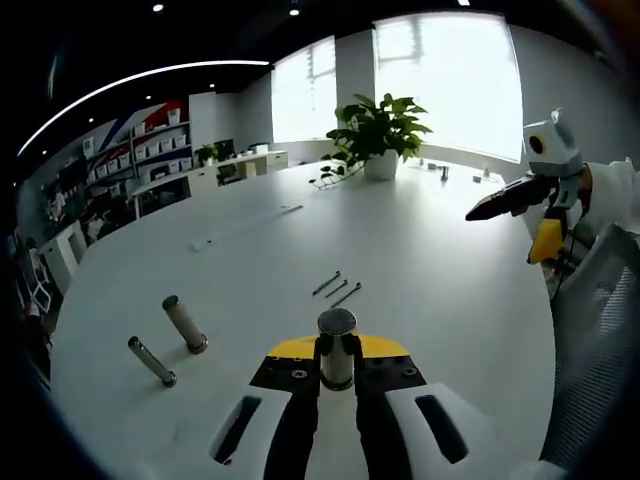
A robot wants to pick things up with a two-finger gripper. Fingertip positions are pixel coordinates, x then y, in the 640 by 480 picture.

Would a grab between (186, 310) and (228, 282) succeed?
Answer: No

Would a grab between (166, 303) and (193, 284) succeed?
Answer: No

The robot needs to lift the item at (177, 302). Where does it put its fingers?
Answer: [[169, 335], [200, 312]]

